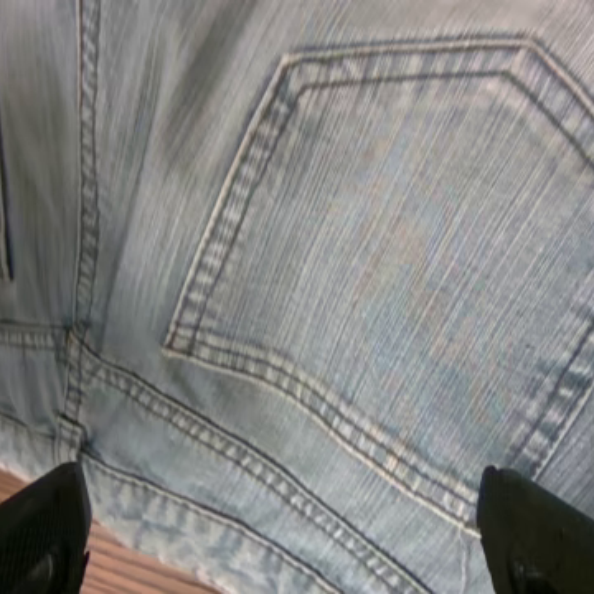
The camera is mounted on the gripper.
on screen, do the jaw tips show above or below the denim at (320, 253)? below
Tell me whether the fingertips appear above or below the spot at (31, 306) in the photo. below
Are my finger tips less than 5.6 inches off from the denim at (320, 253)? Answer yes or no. yes
